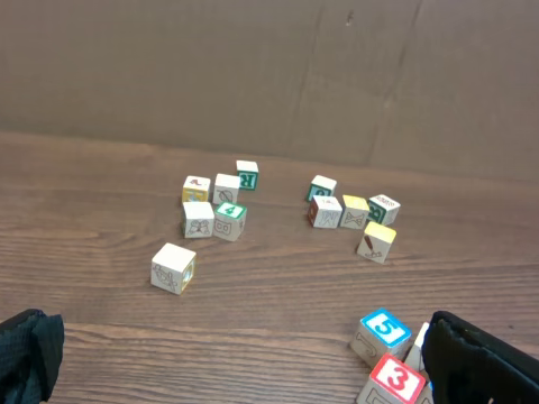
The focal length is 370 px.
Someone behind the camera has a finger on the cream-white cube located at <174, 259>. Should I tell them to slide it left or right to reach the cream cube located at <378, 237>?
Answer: Right
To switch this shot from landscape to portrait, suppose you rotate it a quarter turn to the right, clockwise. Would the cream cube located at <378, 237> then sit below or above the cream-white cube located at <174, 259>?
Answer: Below
